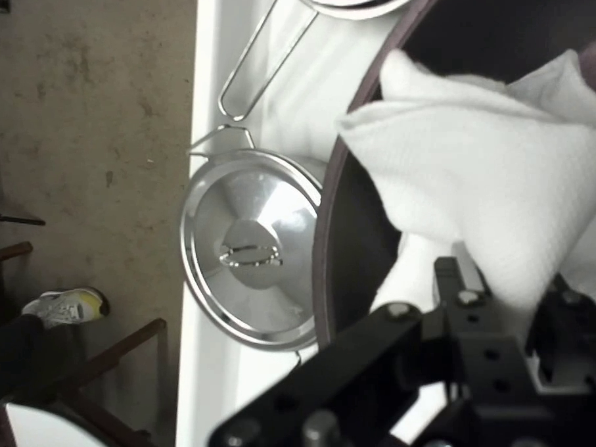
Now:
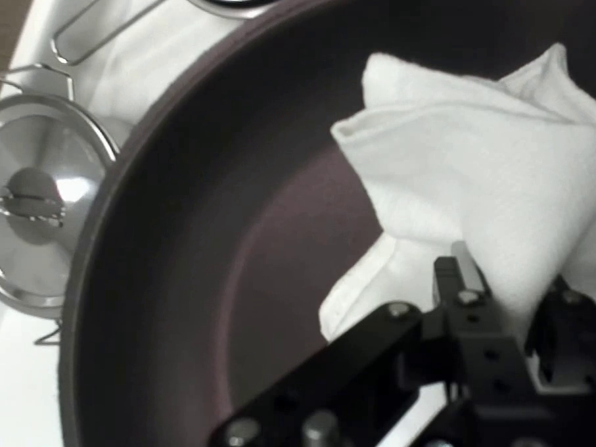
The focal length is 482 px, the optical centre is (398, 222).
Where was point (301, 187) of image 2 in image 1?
hidden
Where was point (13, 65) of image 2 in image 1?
[193, 138]
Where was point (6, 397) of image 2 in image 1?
hidden
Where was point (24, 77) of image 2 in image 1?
[206, 145]
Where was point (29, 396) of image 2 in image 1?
hidden
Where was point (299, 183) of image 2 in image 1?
hidden
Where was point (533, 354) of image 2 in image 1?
on the gripper
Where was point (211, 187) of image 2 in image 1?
hidden
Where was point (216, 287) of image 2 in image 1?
hidden
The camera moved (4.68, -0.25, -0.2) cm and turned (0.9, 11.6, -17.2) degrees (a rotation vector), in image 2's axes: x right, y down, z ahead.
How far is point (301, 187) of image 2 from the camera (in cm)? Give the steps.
Match in image 1: hidden, so can't triangulate
Depth by eye ≈ 22.1 cm
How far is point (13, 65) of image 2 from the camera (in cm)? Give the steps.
Match in image 1: (193, 138)
Lens distortion: small
With the camera's turn undone = (193, 138) rotated by (-0.9, -11.6, 17.2) degrees = (106, 58)
Disparity in x = 106 − 13 = 93 px
Pixels from centre = 106 − 398 = -292 px
Depth = (focal length × move right − pixels from centre × move ahead) ÷ disparity = (482 × 4.68 − (-292) × (-0.2)) ÷ 93 = (2255.76 − 58.4) ÷ 93 = 2197.36 ÷ 93 = 23.6 cm
